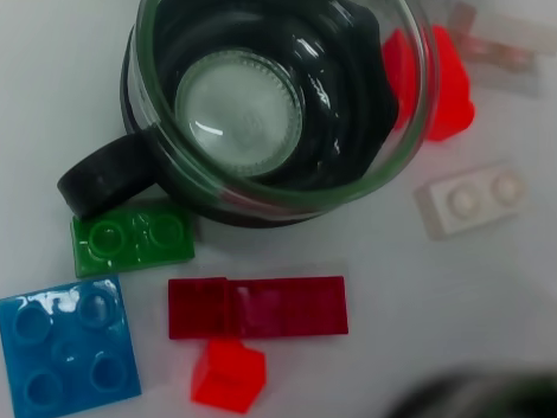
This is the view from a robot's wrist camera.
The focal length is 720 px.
<question>Is the dark red flat bar more than 30 millimetres in width?</question>
<answer>Nope</answer>
<question>Which object, the white brick near 469,199 or the small red cube, has more distance to the camera? Use a full sentence.</question>
<answer>Comparing the white brick near 469,199 with the small red cube, the object at greater depth is the white brick.</answer>
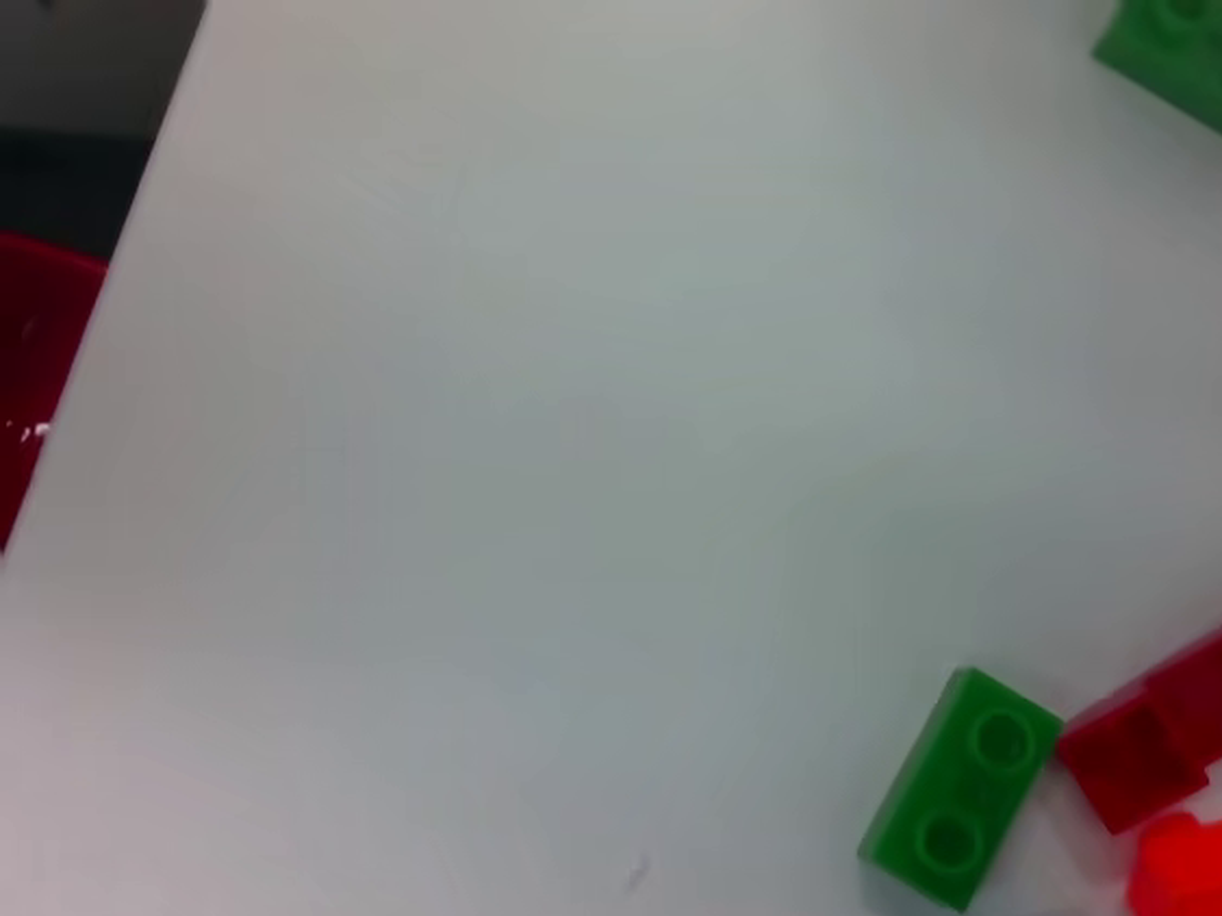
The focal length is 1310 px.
<question>Is the green block near 960,789 more than 30 millimetres in width?</question>
<answer>Nope</answer>
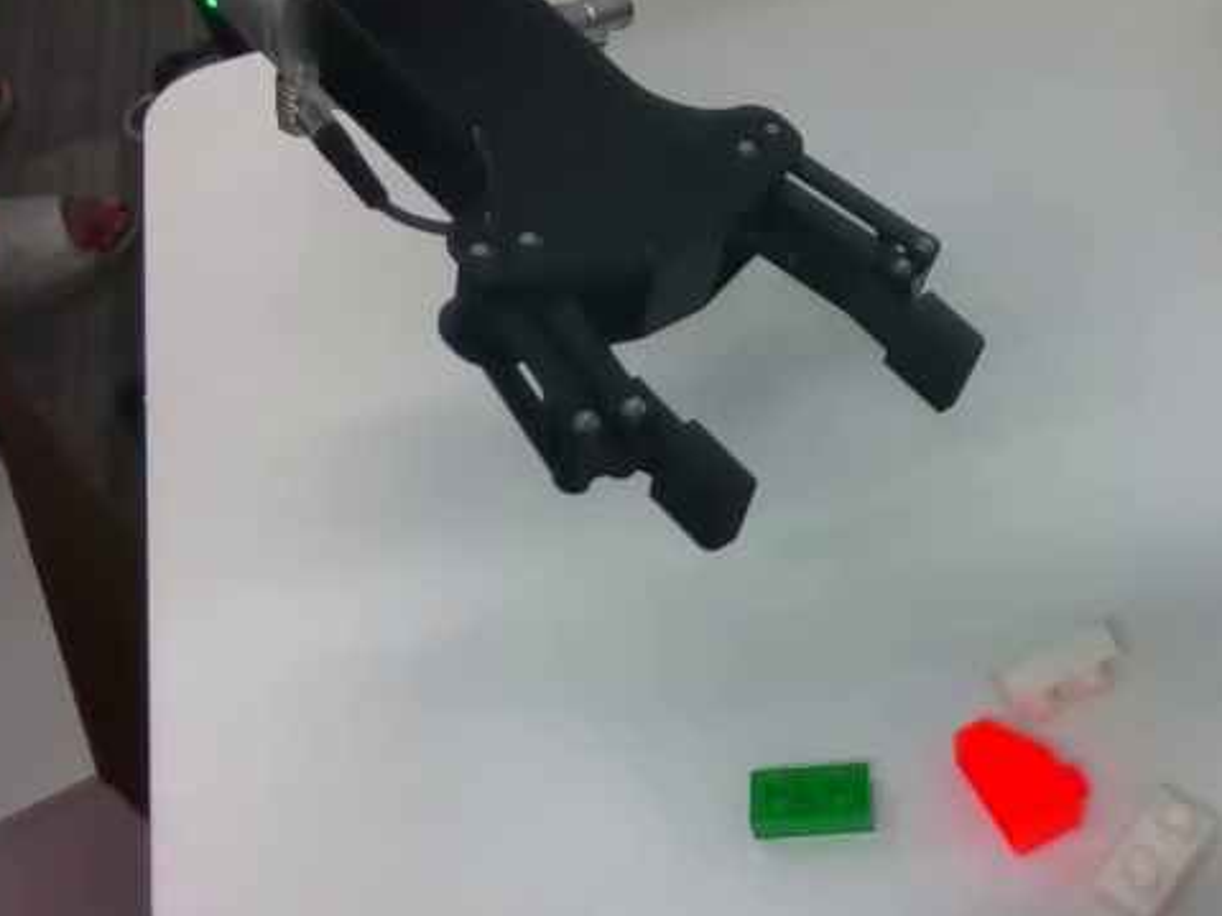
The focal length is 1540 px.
<question>Is the bright red block near 1024,784 more than 10 millimetres in width?</question>
<answer>Yep</answer>
